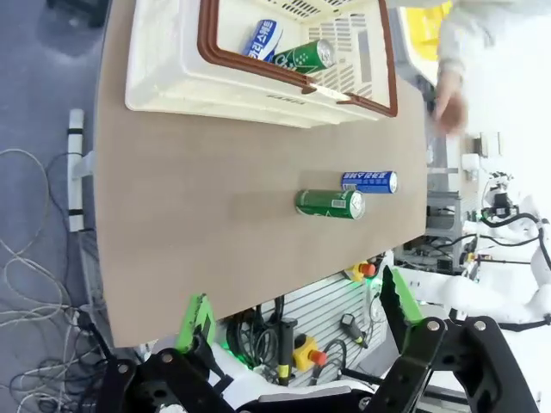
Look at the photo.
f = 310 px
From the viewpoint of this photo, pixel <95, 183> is 0.355 m away.
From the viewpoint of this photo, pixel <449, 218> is 2.529 m away.
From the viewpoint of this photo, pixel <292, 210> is 0.618 m away.
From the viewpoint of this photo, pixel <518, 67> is 2.709 m away.
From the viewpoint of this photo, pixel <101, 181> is 0.360 m away.
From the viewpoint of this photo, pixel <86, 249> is 1.043 m away.
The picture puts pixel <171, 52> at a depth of 0.262 m.
